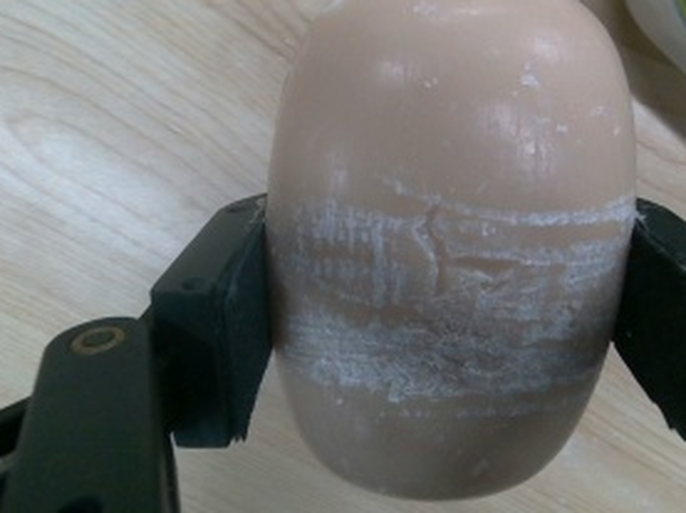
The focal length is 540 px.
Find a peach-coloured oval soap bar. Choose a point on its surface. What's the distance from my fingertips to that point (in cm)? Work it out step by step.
Where the fingertips would meet: pixel (450, 246), depth ≈ 11.2 cm
Peach-coloured oval soap bar: pixel (449, 206), depth ≈ 6.9 cm
Forward = object depth - fingertip depth = 6.9 - 11.2 = -4.3 cm
Right of the fingertips ≈ -0.4 cm
Down from the fingertips ≈ -0.8 cm
Straight-line distance = √(forward² + right² + down²) = √((-4.3)² + (-0.4)² + (-0.8)²) = 4.4 cm
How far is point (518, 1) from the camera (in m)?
0.068
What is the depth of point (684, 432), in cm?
7.4
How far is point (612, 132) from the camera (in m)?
0.074
